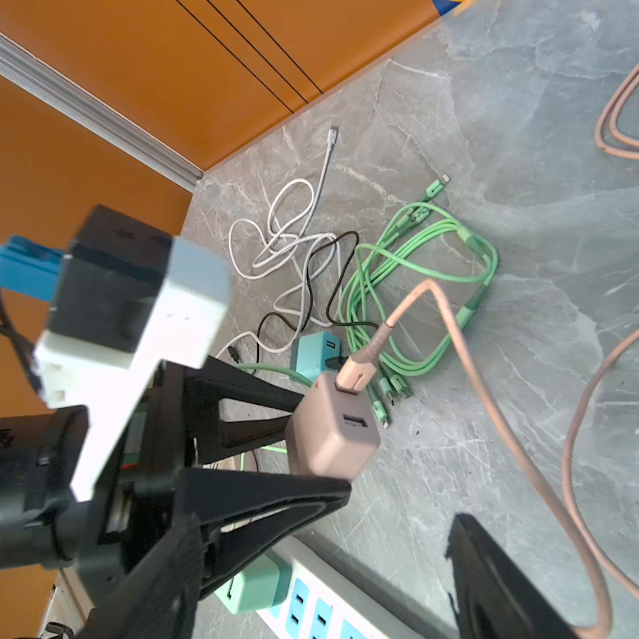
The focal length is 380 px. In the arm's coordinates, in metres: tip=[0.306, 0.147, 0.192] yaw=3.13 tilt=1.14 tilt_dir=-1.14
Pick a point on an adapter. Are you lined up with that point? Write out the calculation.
Adapter: pixel (332, 429)
Where the gripper would land if lowered straight down: (543, 531)
Gap right in the image ≈ -0.035 m
Gap up in the image ≈ 0.037 m
Image right, in the arm's axes = (cos(yaw), sin(yaw)) = (cos(3.13), sin(3.13)) = (-1.000, 0.012)
Image up, in the arm's axes = (-sin(yaw), cos(yaw)) = (-0.012, -1.000)
Move = gap right * image right + gap up * image up = -0.035 * (-1.000, 0.012) + 0.037 * (-0.012, -1.000) = (0.035, -0.037) m
New position = tip + move = (0.306, 0.147) + (0.035, -0.037) = (0.341, 0.110) m
Length of the move = sqrt(0.035^2 + (-0.037)^2) = 0.051 m
Lined up (within 0.02 m)? 0.051 >= 0.02, so no
